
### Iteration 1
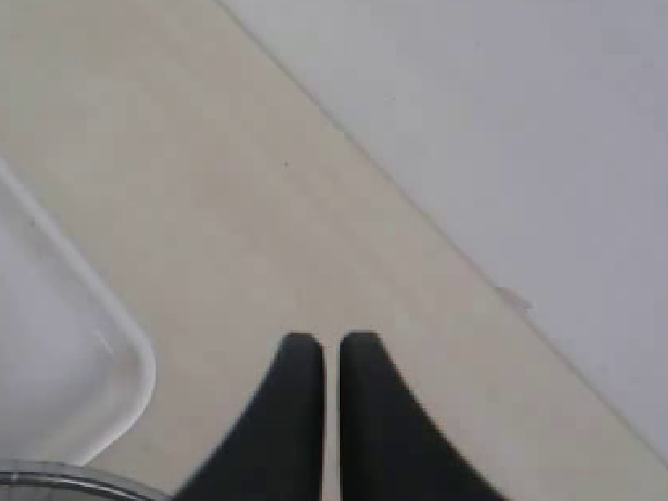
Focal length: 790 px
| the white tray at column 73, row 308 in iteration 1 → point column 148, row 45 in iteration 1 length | 17.2 cm |
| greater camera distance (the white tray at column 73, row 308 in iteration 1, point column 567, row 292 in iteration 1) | Point column 567, row 292 in iteration 1 |

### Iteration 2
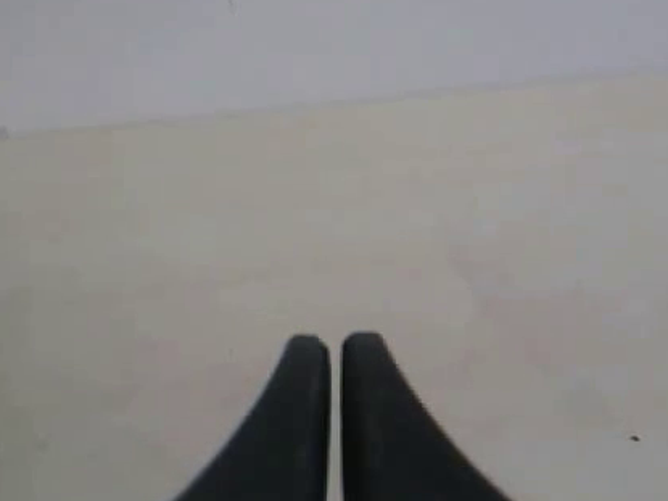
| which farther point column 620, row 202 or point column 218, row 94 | Point column 218, row 94 |
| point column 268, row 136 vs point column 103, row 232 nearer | Point column 103, row 232 |

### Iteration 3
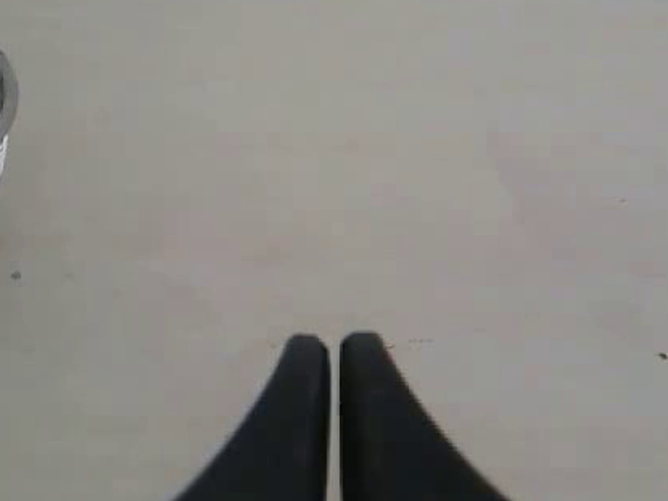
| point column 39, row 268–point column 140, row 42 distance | 23.7 cm |
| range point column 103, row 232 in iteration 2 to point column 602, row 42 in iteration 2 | 45.0 cm |
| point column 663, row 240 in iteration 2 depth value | 49.9 cm |

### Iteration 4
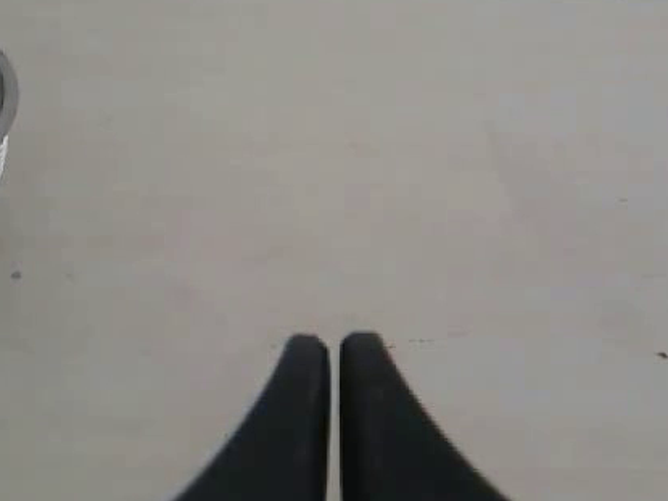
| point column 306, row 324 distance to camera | 36.3 cm |
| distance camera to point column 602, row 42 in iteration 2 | 68.3 cm |
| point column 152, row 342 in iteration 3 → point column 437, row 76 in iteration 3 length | 29.7 cm |
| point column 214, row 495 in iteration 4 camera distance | 7.7 cm |
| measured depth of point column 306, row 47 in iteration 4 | 57.0 cm |
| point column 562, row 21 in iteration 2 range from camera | 66.9 cm |
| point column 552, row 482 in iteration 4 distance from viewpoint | 30.9 cm |
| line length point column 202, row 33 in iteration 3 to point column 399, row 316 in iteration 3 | 30.9 cm |
